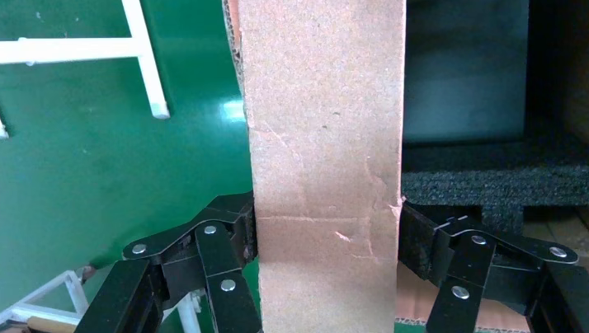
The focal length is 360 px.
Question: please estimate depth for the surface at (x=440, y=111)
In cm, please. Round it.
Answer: 44 cm

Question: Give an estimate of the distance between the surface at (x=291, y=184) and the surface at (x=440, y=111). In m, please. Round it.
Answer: 0.36 m

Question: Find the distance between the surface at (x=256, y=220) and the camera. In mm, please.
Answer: 140 mm

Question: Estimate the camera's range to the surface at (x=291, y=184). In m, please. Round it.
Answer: 0.14 m

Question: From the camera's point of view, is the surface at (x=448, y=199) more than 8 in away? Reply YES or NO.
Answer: YES

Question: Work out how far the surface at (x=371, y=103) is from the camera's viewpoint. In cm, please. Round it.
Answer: 13 cm

